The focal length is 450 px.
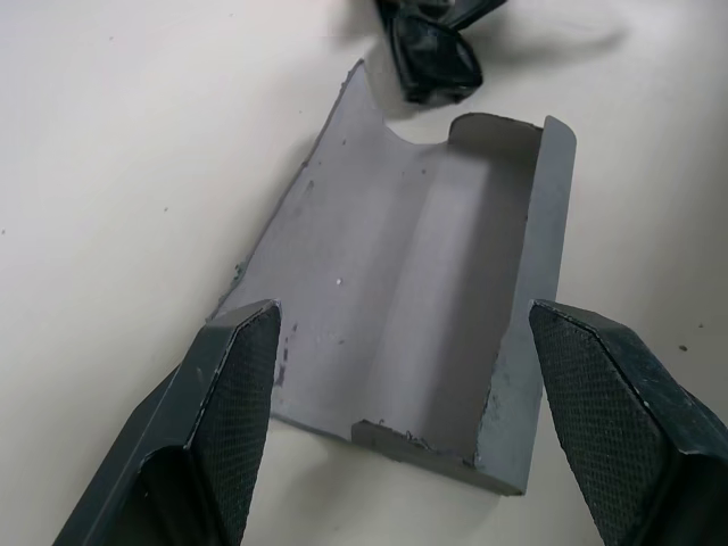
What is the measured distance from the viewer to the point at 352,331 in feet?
0.57

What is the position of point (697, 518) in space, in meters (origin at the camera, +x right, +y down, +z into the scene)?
(0.044, 0.032, 0.059)

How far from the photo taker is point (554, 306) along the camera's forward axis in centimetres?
9.7

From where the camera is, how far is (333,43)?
27.7 centimetres

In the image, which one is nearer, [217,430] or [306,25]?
[217,430]

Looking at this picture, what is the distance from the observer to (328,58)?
27.0 centimetres

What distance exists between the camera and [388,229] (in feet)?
0.66

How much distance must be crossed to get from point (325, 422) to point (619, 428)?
0.11 metres

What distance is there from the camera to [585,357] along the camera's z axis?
79 millimetres

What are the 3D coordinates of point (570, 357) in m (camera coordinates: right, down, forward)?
(0.039, 0.015, 0.085)

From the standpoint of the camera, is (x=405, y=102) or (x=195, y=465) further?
(x=405, y=102)

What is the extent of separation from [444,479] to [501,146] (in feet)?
0.49

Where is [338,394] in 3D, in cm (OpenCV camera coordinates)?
(-1.0, 4.3, 16.3)

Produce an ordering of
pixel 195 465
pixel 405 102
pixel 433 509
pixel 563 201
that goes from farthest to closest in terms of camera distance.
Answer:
pixel 405 102, pixel 563 201, pixel 433 509, pixel 195 465

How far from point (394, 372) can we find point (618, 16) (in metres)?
0.27

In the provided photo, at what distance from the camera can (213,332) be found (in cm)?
7.7

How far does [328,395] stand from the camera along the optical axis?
0.532 ft

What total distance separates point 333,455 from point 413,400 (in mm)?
34

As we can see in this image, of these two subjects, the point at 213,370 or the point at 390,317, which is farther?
the point at 390,317

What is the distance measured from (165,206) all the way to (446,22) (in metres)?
0.18

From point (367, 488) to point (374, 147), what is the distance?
0.15 m

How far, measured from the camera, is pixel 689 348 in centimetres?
16.5

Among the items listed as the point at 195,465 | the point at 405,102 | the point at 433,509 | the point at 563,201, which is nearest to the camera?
the point at 195,465
